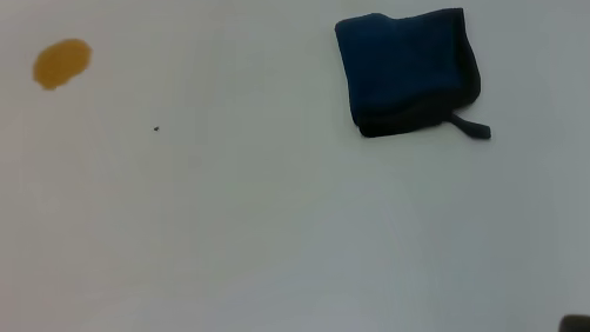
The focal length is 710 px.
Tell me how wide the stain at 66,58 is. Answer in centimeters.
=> About 5.3 cm, judging by the image.
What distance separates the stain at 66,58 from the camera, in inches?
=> I'd say 24.7 in.
